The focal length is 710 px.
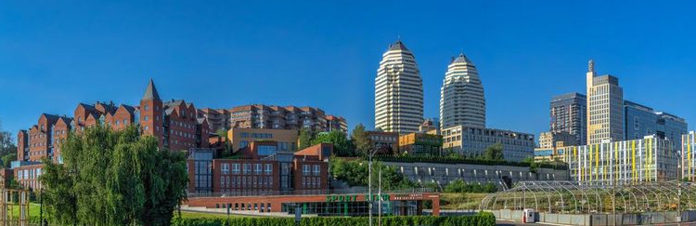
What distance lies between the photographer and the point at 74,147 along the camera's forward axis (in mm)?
55022

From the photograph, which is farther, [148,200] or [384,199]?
[384,199]

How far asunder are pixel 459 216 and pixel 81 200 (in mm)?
33276

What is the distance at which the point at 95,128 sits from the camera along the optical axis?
5551 cm

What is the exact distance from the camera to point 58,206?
54.7m

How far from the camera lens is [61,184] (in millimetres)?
54852

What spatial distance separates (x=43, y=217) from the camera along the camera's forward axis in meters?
58.8

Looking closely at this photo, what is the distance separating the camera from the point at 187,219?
67651 millimetres

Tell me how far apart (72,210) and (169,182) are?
746 cm

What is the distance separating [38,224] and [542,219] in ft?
172

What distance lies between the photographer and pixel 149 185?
5380 centimetres

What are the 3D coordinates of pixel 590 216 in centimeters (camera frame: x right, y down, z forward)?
(2308, 980, 6628)

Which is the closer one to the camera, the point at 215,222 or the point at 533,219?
the point at 215,222

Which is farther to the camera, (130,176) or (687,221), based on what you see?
(687,221)

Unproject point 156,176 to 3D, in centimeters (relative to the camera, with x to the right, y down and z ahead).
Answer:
(-1419, 469, 5362)

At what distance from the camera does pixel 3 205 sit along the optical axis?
148ft

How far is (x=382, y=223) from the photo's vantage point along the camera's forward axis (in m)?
64.3

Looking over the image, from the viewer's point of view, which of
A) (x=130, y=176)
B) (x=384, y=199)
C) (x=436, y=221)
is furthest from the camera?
(x=384, y=199)

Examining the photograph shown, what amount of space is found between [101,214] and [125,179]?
3017mm

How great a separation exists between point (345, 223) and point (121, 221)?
20.3 metres

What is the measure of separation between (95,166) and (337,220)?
21.7 m

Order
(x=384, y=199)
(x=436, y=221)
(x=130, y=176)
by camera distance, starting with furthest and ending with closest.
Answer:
(x=384, y=199) > (x=436, y=221) > (x=130, y=176)

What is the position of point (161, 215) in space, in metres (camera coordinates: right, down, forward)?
(-13.96, 7.65, 54.04)
